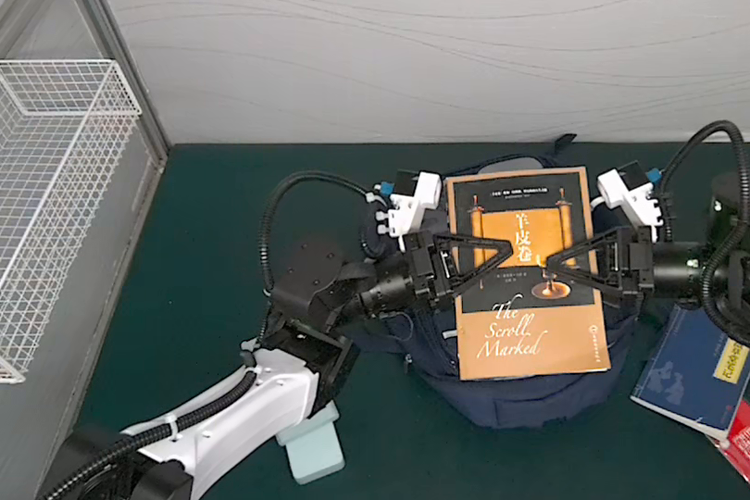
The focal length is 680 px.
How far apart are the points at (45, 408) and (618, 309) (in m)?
0.779
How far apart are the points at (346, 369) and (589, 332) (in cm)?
23.9
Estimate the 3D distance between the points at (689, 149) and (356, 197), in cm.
34.5
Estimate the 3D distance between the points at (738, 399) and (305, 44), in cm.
83.5
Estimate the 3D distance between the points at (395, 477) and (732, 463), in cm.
43.4
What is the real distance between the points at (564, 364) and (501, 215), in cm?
16.1
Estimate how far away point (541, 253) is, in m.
0.685
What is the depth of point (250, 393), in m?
0.552
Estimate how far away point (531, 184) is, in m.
0.704
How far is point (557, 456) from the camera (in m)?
0.894
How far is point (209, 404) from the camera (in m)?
0.510
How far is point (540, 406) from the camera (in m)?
0.870
